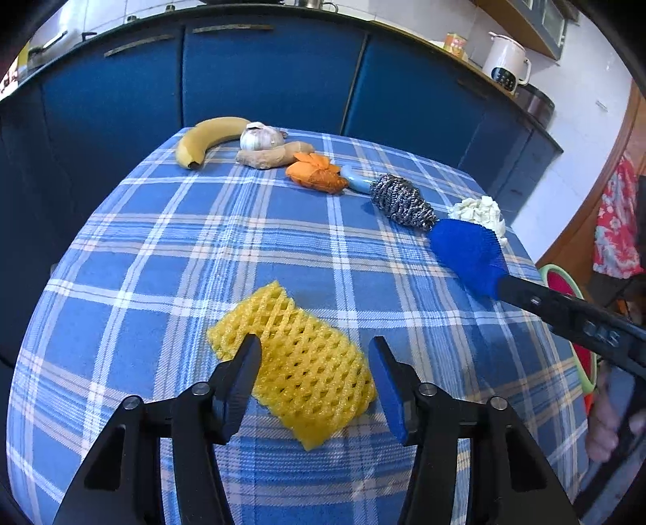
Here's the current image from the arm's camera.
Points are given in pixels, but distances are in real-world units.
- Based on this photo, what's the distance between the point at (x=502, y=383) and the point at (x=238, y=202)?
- About 27.1 centimetres
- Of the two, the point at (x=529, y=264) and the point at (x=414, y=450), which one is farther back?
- The point at (x=529, y=264)
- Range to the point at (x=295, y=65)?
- About 37.9 centimetres
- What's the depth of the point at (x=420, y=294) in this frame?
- About 18.0 centimetres
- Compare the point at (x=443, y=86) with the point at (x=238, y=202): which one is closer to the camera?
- The point at (x=238, y=202)
